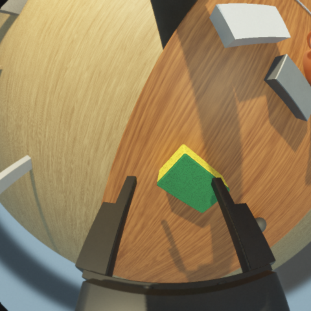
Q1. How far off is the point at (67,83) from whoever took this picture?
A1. ~79.7 centimeters

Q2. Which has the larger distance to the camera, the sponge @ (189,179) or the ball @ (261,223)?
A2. the ball

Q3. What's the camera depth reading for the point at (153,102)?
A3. ~17.5 centimeters

